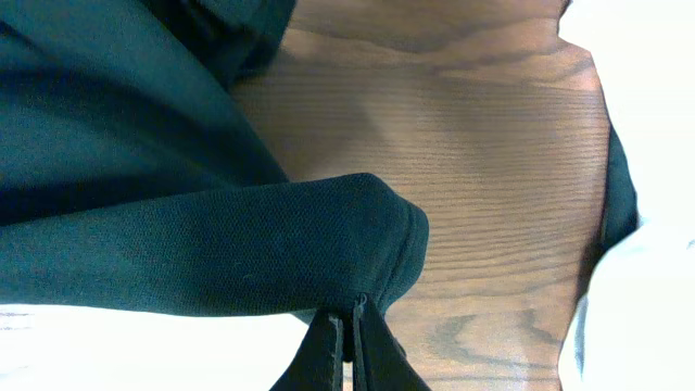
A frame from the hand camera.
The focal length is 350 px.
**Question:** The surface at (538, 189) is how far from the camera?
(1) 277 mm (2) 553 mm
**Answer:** (1)

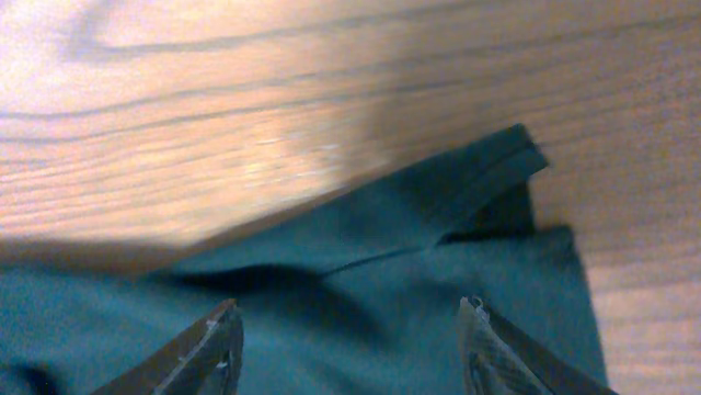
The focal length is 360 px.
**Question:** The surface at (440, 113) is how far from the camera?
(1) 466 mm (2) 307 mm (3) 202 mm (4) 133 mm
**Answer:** (4)

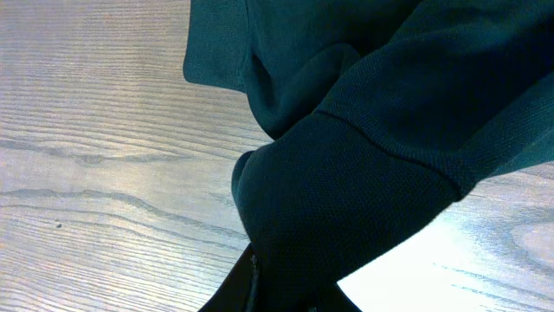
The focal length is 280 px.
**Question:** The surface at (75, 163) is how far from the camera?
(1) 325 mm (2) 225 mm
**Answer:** (1)

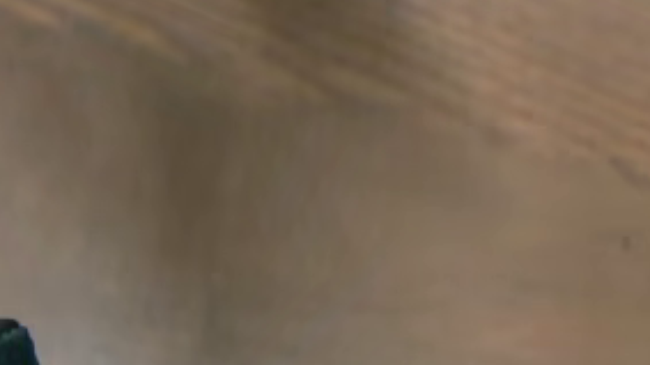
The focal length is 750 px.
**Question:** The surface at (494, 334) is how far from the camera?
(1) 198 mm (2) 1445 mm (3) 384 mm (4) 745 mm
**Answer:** (3)

